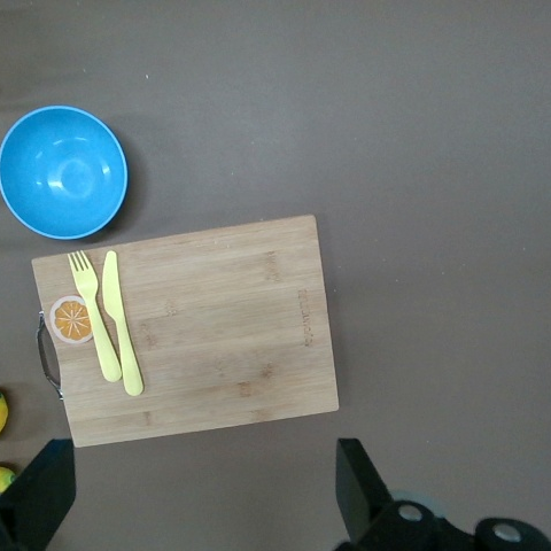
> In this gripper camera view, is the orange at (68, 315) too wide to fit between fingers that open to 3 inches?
No
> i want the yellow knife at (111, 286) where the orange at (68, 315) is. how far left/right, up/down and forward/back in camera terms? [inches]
2.0 inches to the left, 1.3 inches down and 0.1 inches forward
